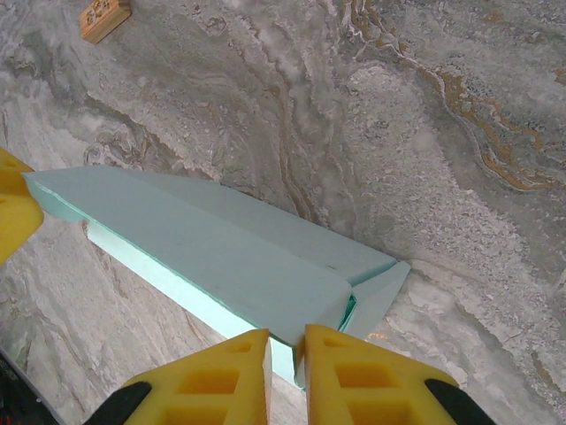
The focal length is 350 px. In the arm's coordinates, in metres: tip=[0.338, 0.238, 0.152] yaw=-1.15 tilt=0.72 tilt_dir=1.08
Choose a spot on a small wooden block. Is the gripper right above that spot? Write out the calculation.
Small wooden block: pixel (99, 19)
Going straight down, the gripper lands at: (288, 343)
Offset right in the picture ≈ -0.263 m
Offset up in the picture ≈ 0.257 m
Picture right, in the arm's axes = (cos(yaw), sin(yaw)) = (cos(-1.15), sin(-1.15)) = (0.408, -0.913)
Picture up, in the arm's axes = (-sin(yaw), cos(yaw)) = (0.913, 0.408)
Move = offset right × picture right + offset up × picture up = -0.263 × (0.408, -0.913) + 0.257 × (0.913, 0.408) = (0.127, 0.345) m
New position = tip + move = (0.338, 0.238) + (0.127, 0.345) = (0.465, 0.583) m
Distance to move = √(0.127² + 0.345²) = 0.368 m
Lined up (within 0.02 m)? 0.368 ≥ 0.02, so no
